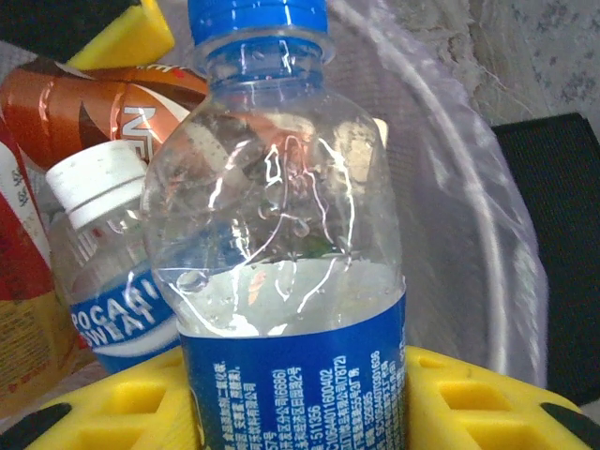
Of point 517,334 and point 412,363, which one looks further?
point 517,334

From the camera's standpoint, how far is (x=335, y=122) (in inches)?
2.99

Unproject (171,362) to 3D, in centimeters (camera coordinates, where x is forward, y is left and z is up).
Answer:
(8.1, 2.9, -3.0)

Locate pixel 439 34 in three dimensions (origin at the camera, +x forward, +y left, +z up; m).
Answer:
(0.518, -0.197, 0.273)

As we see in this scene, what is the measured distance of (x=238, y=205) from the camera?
0.215 ft

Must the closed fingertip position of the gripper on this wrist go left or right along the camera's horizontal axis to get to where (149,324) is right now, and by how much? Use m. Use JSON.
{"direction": "left", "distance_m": 0.047}

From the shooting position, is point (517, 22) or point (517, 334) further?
point (517, 22)

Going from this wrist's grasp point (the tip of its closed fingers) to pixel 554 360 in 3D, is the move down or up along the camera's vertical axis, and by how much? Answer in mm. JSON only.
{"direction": "down", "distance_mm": 94}

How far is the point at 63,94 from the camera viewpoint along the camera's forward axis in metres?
0.134

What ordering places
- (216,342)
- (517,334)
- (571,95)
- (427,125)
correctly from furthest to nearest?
(571,95), (427,125), (517,334), (216,342)

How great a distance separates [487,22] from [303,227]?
2.069ft

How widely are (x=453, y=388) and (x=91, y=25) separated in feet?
0.481

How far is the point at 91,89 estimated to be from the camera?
135 millimetres

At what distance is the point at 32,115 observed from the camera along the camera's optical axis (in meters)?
0.134

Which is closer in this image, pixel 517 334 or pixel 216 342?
pixel 216 342

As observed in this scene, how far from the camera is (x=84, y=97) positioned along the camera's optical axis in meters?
0.134

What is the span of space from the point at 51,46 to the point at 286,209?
0.116 meters

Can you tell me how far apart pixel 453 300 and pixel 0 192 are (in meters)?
0.165

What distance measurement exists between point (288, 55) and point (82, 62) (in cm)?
9.7

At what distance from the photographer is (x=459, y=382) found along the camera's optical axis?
0.070 m

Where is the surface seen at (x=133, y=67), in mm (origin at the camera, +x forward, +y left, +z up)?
(142, 65, 62)

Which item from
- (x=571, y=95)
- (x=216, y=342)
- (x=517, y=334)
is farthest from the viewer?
(x=571, y=95)

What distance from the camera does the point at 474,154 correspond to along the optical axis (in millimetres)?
127

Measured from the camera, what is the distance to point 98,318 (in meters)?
0.112

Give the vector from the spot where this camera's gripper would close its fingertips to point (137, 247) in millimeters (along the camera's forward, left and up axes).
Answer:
(22, 53, 28)

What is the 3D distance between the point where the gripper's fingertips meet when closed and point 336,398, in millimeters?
35
